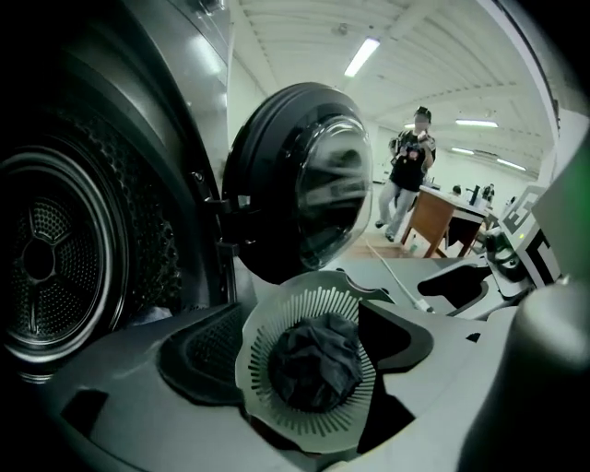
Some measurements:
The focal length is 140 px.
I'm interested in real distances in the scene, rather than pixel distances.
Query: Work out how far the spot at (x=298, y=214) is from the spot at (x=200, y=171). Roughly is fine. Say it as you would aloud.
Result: fourteen centimetres
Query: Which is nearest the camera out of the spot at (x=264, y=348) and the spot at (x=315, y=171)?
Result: the spot at (x=315, y=171)
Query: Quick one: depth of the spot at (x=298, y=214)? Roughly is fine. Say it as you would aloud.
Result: twenty centimetres
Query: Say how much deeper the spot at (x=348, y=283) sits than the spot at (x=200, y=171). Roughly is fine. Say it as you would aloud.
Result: twenty-one centimetres
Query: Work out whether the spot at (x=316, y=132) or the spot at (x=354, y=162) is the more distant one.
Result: the spot at (x=354, y=162)
